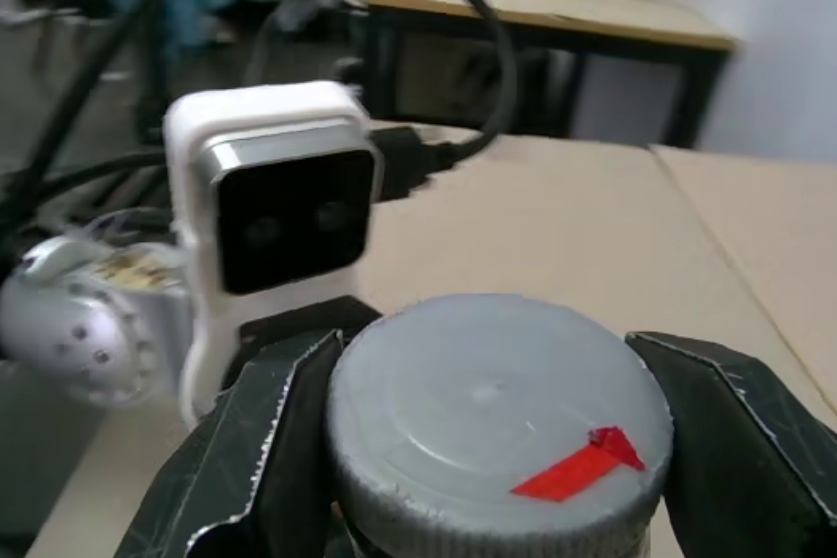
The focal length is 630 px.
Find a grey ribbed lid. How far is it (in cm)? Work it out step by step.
Pixel: (466, 392)
Edge pixels: (330, 440), (671, 440)
Size in pixels = 671 − 330 = 341 px
True size ≈ 4.2 cm
Depth = focal length × true size / size in pixels = 630 × 4.2 / 341 = 7.8 cm
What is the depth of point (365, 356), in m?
0.089
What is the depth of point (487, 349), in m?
0.089
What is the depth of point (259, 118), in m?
0.144
